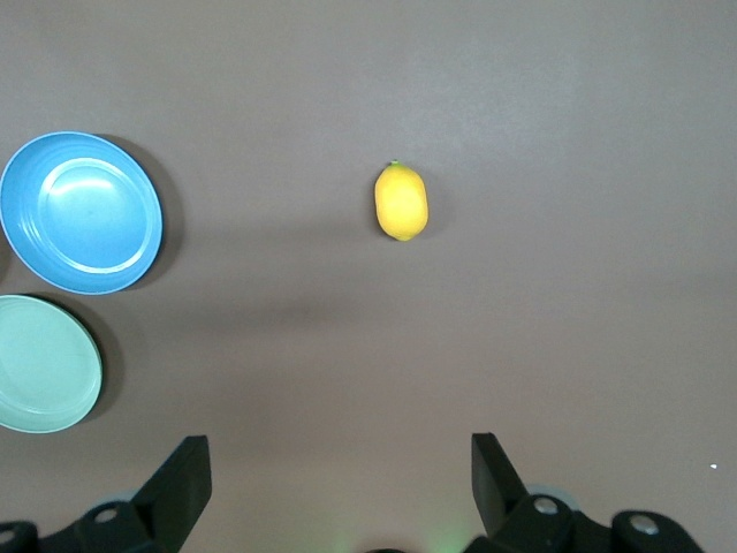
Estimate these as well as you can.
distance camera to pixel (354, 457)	64.1 cm
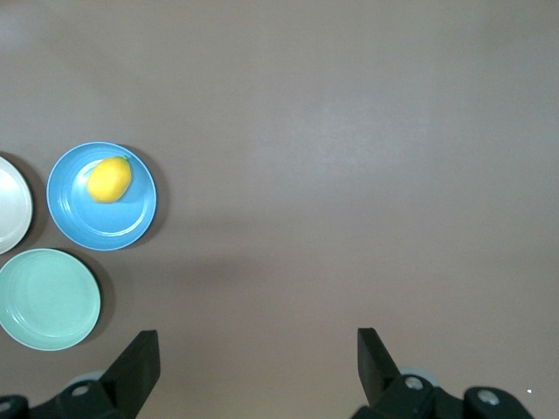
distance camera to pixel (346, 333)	66.5 cm
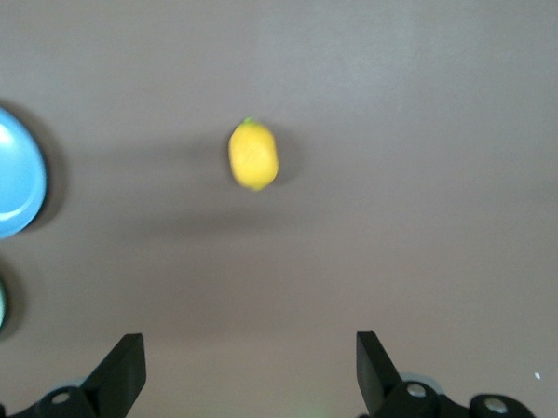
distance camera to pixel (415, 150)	50.0 cm
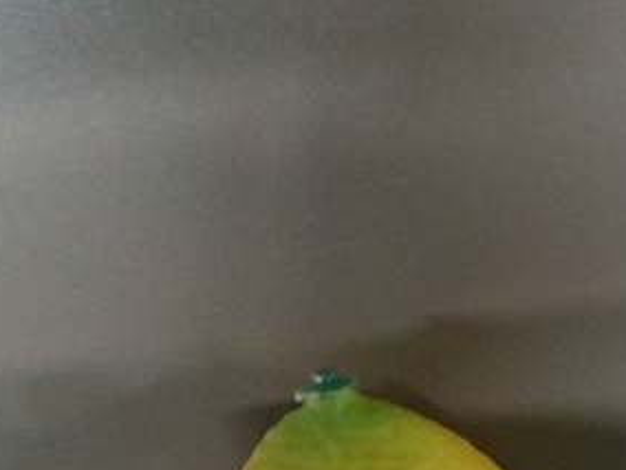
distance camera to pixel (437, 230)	14.6 cm
